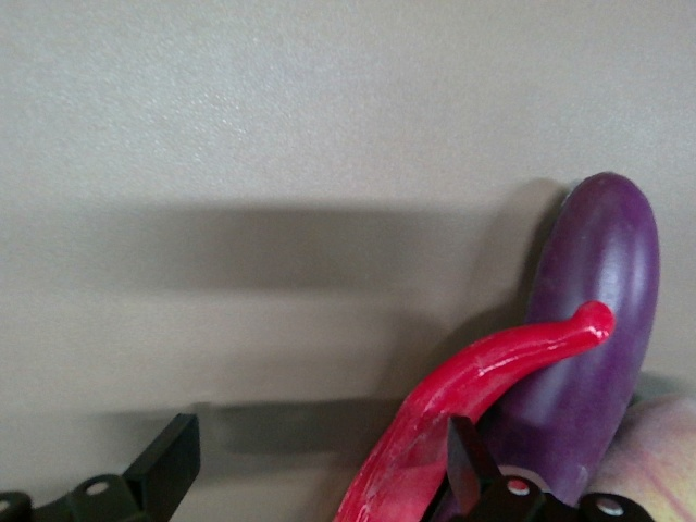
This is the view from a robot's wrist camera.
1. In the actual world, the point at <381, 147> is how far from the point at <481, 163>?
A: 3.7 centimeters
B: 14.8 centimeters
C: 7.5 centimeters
A
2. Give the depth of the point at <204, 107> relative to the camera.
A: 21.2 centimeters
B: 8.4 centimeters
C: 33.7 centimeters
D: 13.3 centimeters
D
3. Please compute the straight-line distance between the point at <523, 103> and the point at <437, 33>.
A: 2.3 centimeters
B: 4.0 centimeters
B
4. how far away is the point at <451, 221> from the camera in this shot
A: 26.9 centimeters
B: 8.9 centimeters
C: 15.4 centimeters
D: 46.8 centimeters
C
